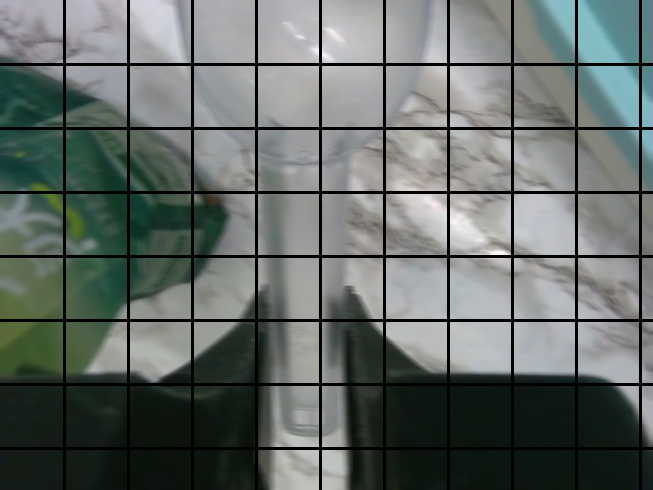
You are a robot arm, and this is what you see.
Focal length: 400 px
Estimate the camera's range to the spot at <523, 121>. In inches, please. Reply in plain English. Its depth is about 10.4 in.
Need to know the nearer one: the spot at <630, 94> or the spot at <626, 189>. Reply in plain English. The spot at <630, 94> is closer.
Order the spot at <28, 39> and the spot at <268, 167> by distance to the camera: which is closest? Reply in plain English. The spot at <268, 167> sits closer.
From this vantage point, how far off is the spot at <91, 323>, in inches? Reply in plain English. 5.7 in, roughly.
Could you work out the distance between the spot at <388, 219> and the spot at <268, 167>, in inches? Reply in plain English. 7.3 in
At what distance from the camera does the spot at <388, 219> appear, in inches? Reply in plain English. Around 11.0 in.
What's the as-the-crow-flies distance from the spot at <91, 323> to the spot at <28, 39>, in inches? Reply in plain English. Roughly 9.4 in.
